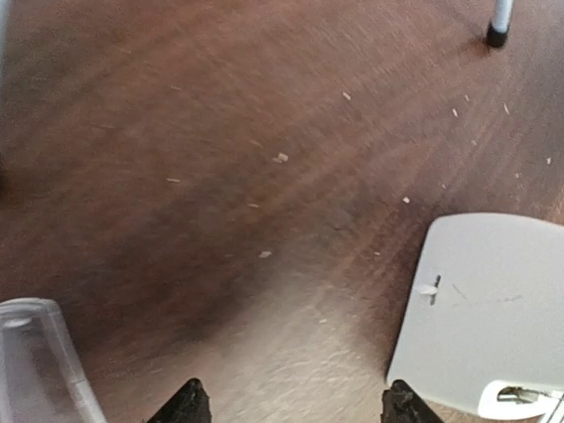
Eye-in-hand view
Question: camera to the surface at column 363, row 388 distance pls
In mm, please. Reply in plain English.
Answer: Measured from the camera, the surface at column 363, row 388 is 162 mm away.

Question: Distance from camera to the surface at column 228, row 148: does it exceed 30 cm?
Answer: No

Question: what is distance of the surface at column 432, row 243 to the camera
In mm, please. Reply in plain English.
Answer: Seen from the camera, the surface at column 432, row 243 lies at a depth of 173 mm.

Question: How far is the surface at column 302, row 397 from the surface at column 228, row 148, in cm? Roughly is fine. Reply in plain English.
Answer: distance from the surface at column 302, row 397 to the surface at column 228, row 148 is roughly 13 cm

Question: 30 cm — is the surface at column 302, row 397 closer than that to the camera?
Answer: Yes

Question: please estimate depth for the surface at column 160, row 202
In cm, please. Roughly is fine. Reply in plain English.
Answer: The surface at column 160, row 202 appears at a camera distance of 15 cm.

